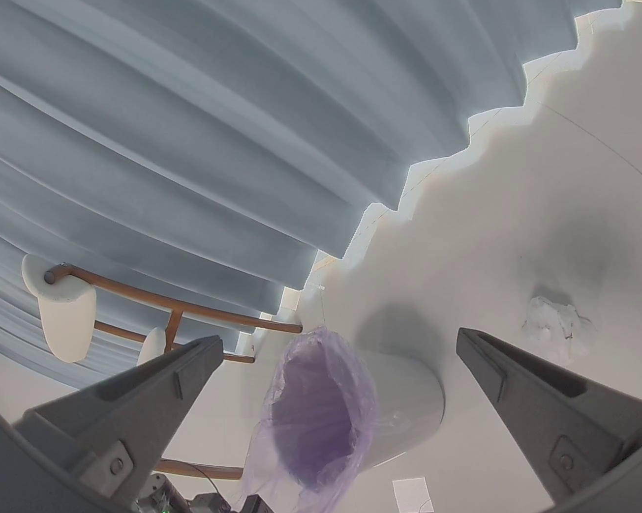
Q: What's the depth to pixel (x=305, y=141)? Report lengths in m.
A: It's roughly 0.453 m from the lens.
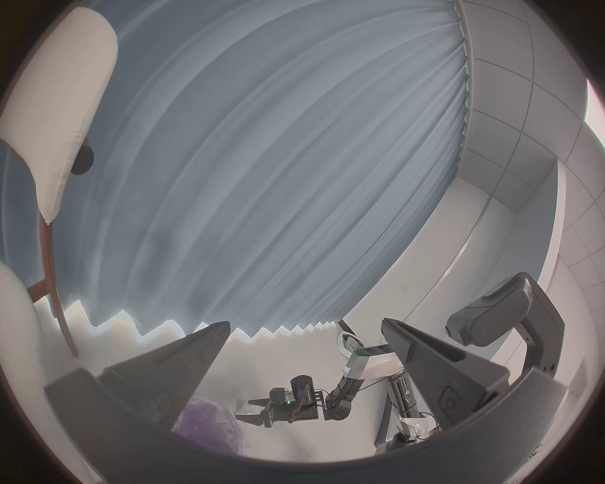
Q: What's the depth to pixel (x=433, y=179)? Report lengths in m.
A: It's roughly 1.149 m from the lens.
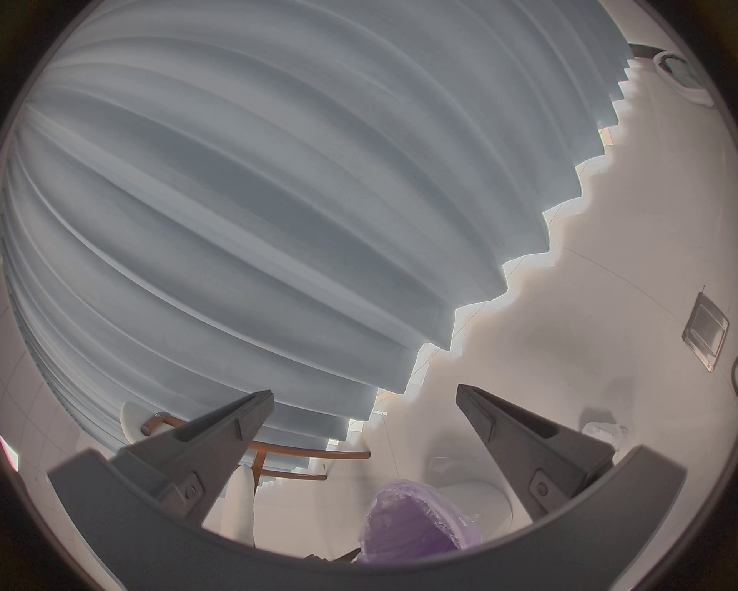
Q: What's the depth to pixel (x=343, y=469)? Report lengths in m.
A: It's roughly 0.685 m from the lens.
